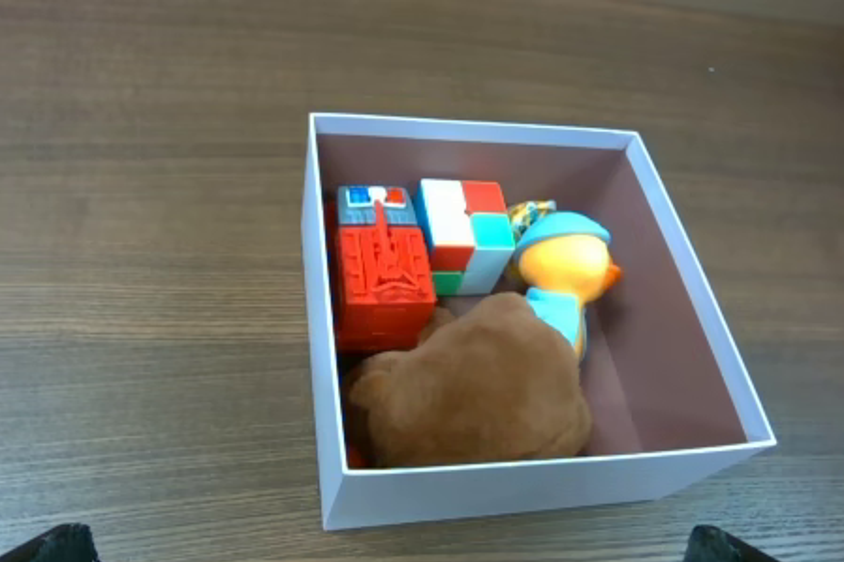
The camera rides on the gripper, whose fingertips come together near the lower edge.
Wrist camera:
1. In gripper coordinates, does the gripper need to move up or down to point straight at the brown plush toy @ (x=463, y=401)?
Down
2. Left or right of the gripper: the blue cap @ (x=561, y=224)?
Right
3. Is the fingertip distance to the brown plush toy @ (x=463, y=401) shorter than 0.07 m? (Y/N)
N
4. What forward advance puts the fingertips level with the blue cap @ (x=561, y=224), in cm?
25.8 cm
